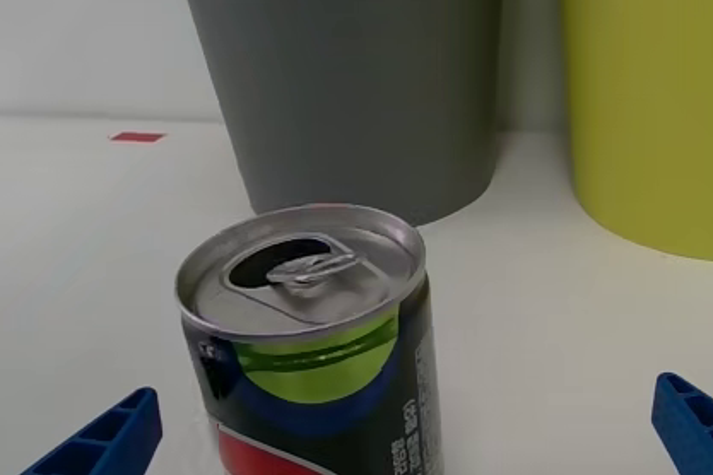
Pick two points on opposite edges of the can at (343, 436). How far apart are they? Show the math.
Real span ≈ 4.8 cm
Edges: (220, 453), (440, 424)
Span in pixels = √((440 − 220)² + (453 − 424)²) = 222 px
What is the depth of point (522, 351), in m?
0.272
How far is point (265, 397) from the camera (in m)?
0.124
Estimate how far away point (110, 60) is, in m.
0.597
